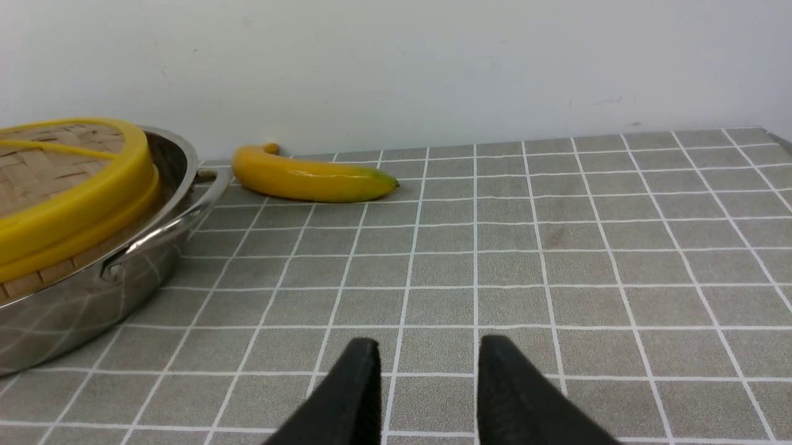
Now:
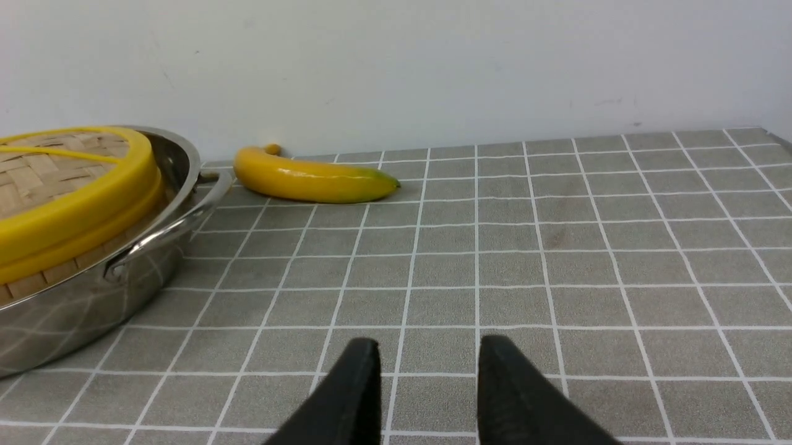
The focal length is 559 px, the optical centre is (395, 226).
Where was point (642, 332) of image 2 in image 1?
[641, 332]
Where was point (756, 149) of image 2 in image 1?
[755, 149]
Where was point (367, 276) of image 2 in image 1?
[365, 276]
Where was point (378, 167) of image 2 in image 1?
[377, 166]
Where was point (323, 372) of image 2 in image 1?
[321, 372]
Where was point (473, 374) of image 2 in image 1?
[471, 374]
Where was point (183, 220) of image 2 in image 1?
[180, 219]
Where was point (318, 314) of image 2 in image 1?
[316, 313]
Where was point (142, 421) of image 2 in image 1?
[139, 421]
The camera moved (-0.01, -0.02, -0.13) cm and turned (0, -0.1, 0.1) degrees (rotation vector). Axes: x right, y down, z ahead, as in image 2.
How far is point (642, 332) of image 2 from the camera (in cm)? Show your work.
Match in image 1: (641, 332)
Lens distortion: small
Corrected for the turn = (641, 332) rotated by (0, 0.1, -0.1) degrees = (642, 332)
Disparity in x = 642 - 642 = 0 px, too small to triangulate
Depth by eye ≈ 31.5 cm
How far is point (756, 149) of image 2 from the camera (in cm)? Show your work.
Match in image 1: (755, 149)
Lens distortion: small
Corrected for the turn = (755, 149) rotated by (0, 0.1, -0.1) degrees = (756, 148)
Disparity in y = 148 - 149 = -1 px, too small to triangulate
Depth by eye ≈ 45.9 cm
